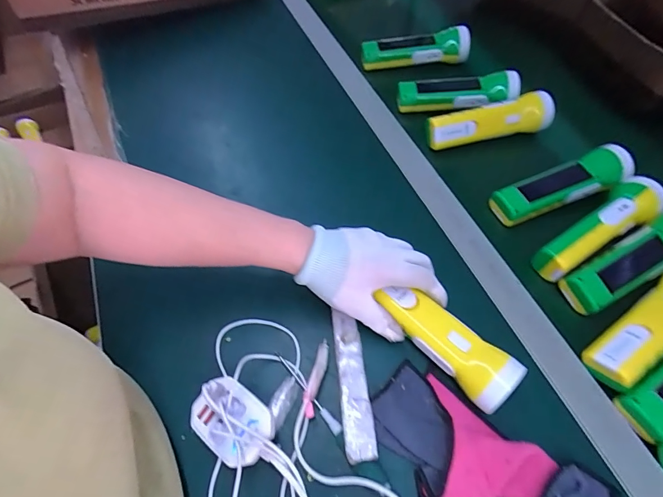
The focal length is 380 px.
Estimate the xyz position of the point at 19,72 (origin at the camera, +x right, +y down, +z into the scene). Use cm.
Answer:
(-123.0, -69.2, 148.2)

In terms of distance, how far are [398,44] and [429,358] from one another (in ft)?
1.694

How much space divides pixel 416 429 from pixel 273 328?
16.9cm

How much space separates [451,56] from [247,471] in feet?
2.143

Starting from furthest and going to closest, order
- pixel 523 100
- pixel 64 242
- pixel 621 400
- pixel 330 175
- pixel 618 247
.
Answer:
pixel 330 175, pixel 523 100, pixel 618 247, pixel 621 400, pixel 64 242

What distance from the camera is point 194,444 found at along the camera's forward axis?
342 mm

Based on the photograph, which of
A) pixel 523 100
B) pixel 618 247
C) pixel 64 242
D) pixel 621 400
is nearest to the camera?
pixel 64 242

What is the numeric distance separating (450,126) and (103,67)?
0.588 m

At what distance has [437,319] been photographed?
359 millimetres

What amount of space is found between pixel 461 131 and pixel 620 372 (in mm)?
333

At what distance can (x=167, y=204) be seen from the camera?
1.042 ft

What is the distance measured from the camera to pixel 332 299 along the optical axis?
0.355 m

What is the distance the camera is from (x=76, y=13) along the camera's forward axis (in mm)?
622

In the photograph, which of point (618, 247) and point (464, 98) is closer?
point (618, 247)

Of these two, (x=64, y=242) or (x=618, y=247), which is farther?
(x=618, y=247)

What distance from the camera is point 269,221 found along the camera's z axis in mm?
349

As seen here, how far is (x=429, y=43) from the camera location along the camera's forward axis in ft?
2.083

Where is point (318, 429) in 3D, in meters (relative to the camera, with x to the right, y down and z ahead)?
(-0.013, 0.167, 0.348)

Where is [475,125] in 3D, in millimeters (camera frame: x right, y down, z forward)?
(201, -172, 524)

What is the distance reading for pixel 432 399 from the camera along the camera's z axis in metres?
0.353

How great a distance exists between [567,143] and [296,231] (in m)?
0.509

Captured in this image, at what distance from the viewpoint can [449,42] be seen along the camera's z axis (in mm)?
629

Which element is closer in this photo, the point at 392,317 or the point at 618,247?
the point at 392,317
